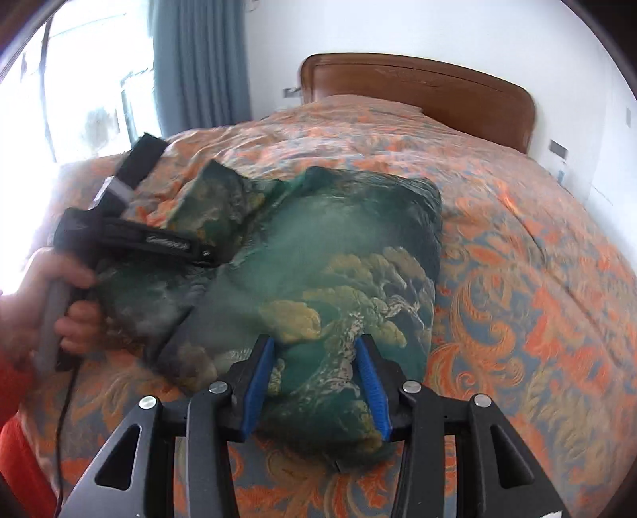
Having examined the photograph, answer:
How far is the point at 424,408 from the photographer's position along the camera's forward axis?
0.208 ft

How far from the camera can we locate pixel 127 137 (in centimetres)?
135.2

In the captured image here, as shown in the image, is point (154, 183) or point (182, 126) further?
point (182, 126)

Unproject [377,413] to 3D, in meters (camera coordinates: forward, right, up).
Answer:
(0.074, 0.022, -0.047)

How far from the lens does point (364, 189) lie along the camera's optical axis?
0.192 meters

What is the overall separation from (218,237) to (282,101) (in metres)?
2.151

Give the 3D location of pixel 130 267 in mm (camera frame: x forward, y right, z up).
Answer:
(140, -129, 6)

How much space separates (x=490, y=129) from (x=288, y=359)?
189.9 cm

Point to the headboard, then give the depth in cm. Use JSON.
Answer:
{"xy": [418, 88], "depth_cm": 117.8}

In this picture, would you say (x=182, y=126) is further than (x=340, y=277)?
Yes

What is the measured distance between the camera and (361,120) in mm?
1049

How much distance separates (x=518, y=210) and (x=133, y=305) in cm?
58.5

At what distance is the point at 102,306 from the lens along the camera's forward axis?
0.418 feet

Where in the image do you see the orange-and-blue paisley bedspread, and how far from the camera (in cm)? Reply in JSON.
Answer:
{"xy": [517, 279], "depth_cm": 21.2}

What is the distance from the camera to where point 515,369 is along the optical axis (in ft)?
0.463

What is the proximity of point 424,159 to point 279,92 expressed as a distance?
1.807 metres

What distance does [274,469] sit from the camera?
0.376 ft

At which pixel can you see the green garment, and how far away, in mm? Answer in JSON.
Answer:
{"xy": [318, 255], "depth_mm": 142}

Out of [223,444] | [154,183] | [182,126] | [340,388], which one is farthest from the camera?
[182,126]

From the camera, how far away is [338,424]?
0.094 metres
